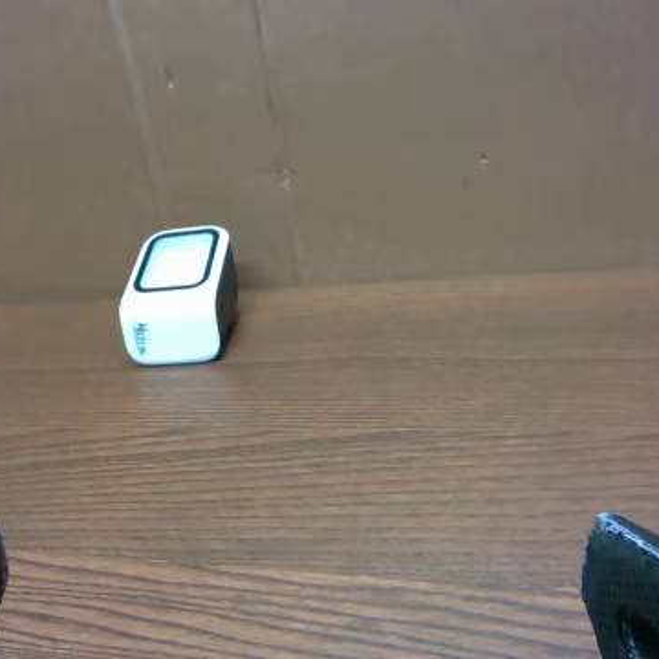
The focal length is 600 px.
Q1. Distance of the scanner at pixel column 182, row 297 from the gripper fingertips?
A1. 43.6 cm.

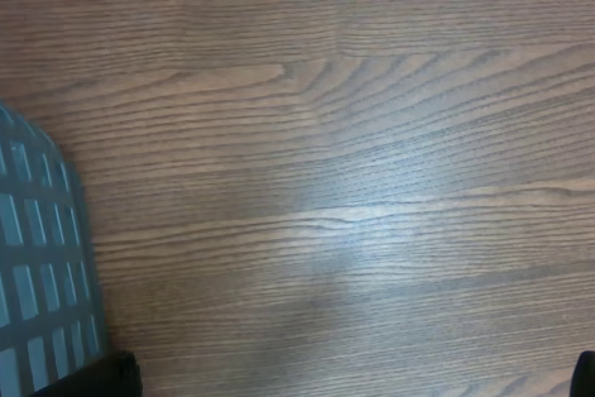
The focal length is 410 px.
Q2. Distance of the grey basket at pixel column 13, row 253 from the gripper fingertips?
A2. 19.5 cm.

